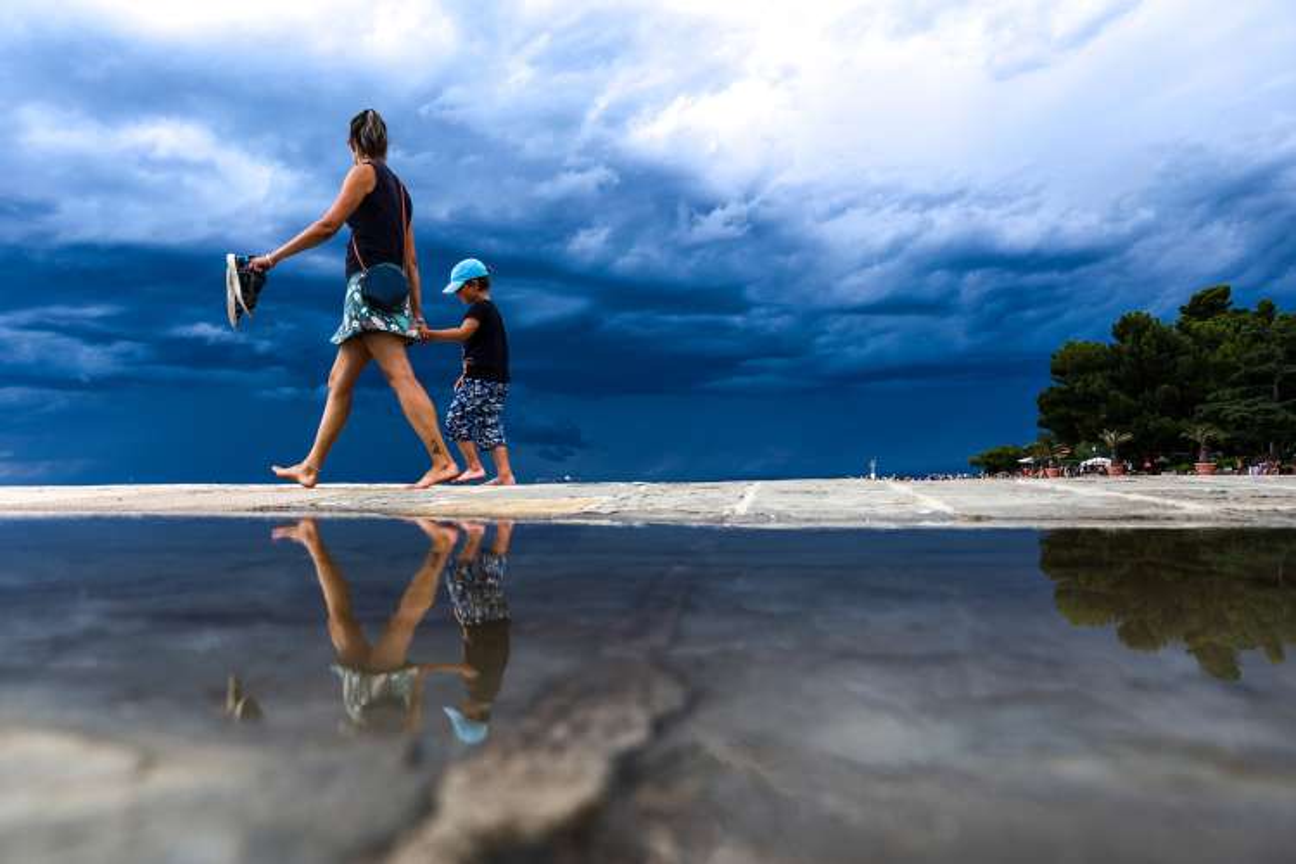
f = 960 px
Lengthwise, the woman comes in at around 147 cm.
Measured across, the young child comes to 23 cm.
The woman has a depth from the camera of 369 cm.
The true length of the young child, not its pixel size, is 111 cm.
